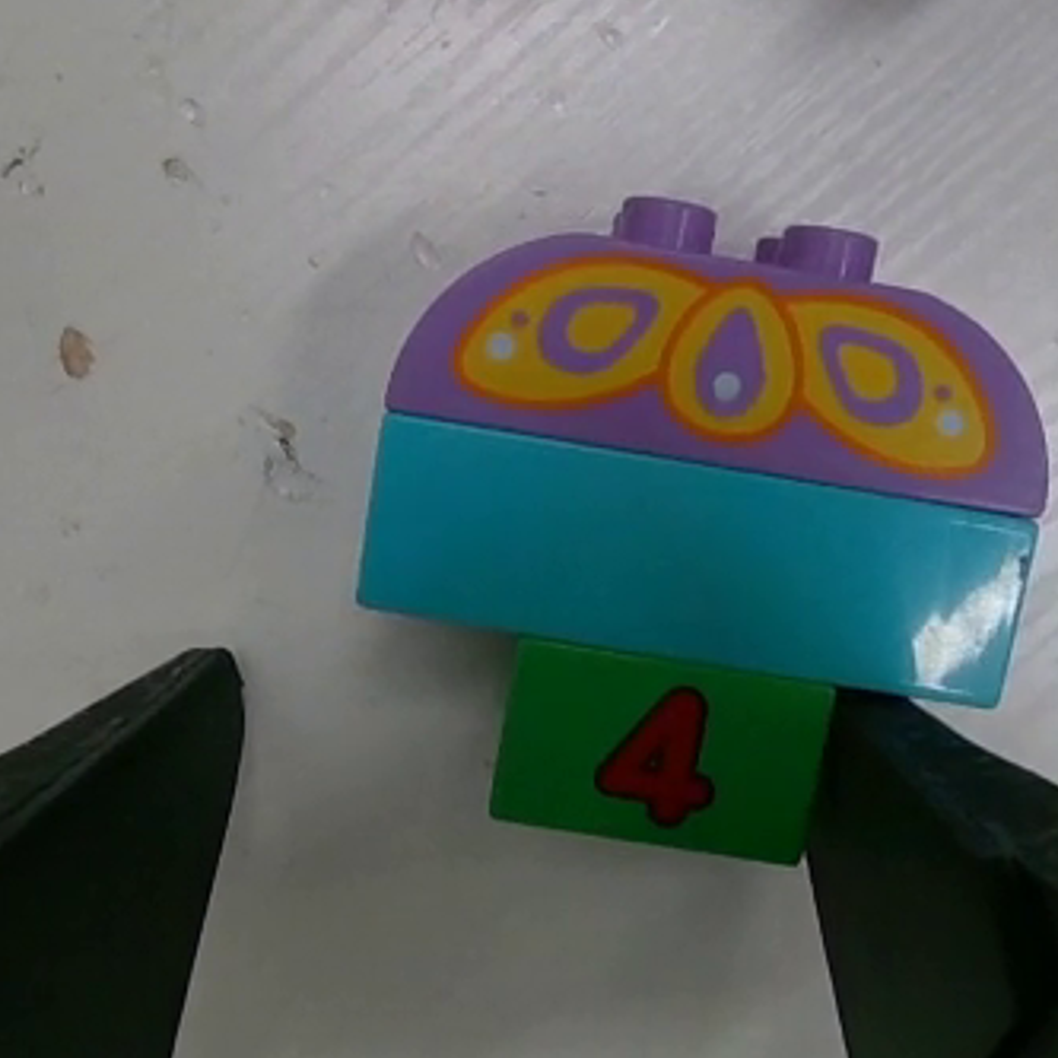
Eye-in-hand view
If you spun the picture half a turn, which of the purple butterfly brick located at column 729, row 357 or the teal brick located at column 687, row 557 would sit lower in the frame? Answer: the purple butterfly brick
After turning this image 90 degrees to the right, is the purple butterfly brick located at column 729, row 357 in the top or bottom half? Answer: bottom
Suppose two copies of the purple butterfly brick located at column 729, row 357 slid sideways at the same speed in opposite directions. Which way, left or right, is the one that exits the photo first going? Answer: right
